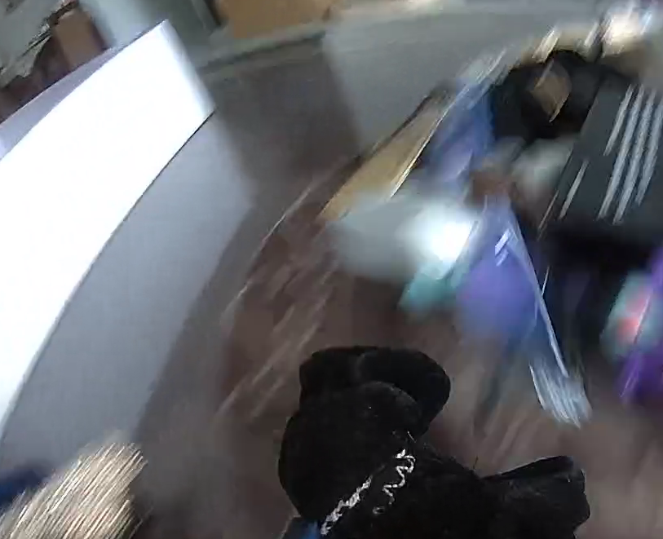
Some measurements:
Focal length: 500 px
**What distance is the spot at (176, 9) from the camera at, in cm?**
From the lens, the spot at (176, 9) is about 353.9 centimetres away.

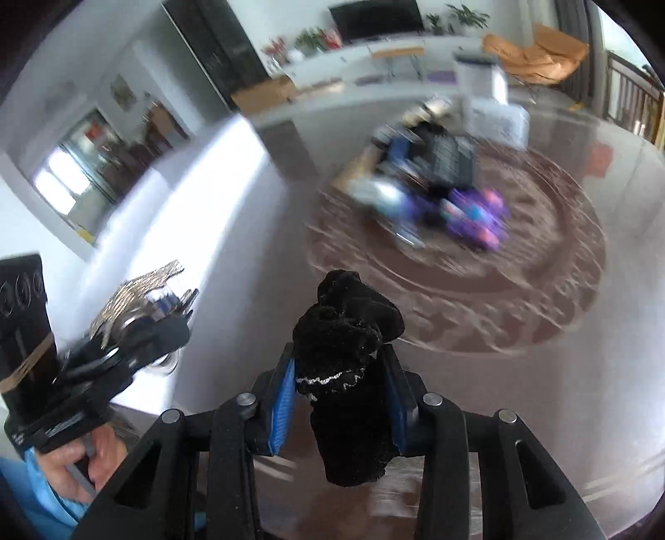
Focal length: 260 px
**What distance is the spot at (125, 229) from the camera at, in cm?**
From the lens, the spot at (125, 229) is about 42.5 centimetres away.

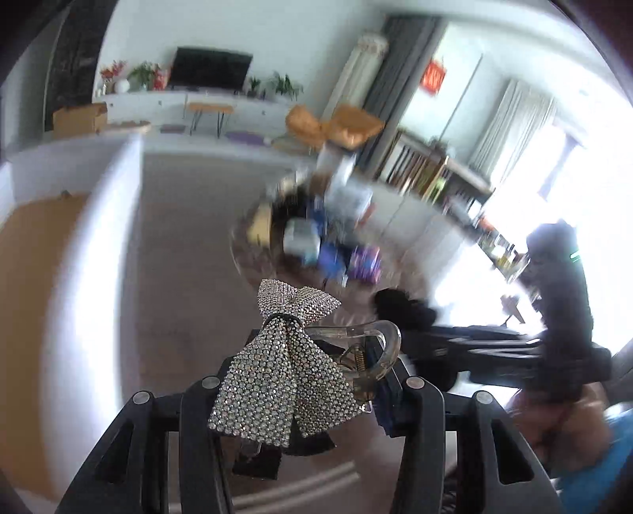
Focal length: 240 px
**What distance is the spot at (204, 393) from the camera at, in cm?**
From the lens, the spot at (204, 393) is about 6.7 centimetres away.

